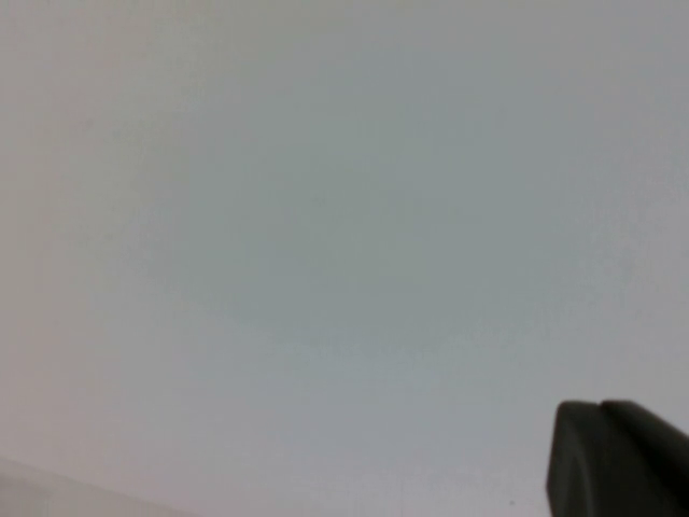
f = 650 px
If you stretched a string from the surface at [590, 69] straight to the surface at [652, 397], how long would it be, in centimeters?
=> 23.4 cm
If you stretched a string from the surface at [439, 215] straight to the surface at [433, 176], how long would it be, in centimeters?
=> 2.7 cm
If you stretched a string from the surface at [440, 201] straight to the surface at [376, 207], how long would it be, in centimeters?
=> 4.2 cm
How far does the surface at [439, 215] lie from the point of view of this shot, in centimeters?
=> 42.5 cm
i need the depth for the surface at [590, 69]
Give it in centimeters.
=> 37.6 cm
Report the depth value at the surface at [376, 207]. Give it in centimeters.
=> 42.8 cm
